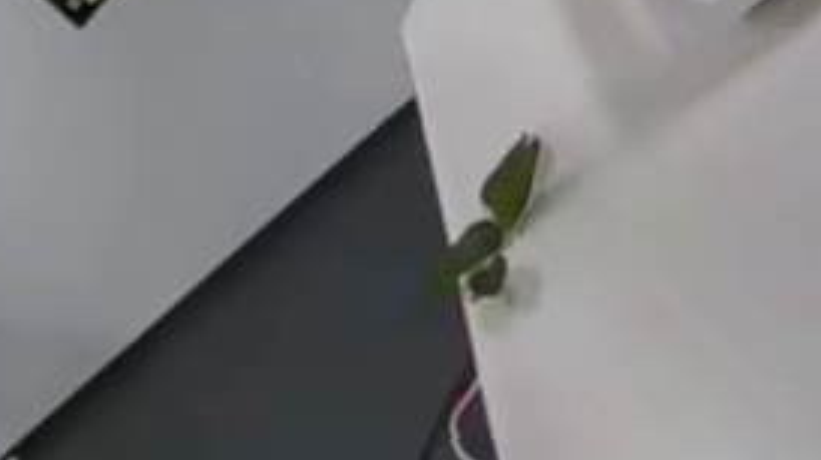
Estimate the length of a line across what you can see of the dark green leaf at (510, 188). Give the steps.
Physical span ≈ 5.7 cm
Opposite edges: (494, 218), (537, 142)
Apparent span = √((537 - 494)² + (218 - 142)²) = 87 px
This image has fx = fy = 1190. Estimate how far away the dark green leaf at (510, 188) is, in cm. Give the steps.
Distance from the camera = focal length × physical span / apparent span = 1190 × 5.7 / 87 = 78.0 cm
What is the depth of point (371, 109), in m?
2.791
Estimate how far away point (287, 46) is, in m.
2.666
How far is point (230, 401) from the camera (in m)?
2.572
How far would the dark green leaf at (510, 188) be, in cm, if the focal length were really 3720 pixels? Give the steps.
Distance from the camera = focal length × physical span / apparent span = 3720 × 5.7 / 87 = 243.7 cm
